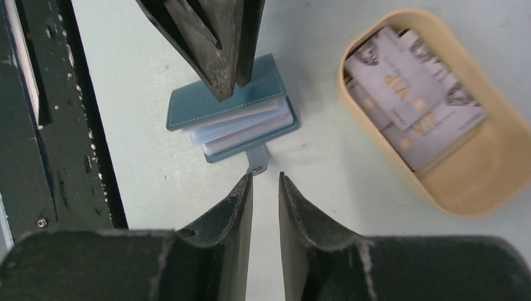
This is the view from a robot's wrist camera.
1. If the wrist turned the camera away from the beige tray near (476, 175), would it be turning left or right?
Left.
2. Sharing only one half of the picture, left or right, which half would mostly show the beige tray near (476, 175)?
Right.
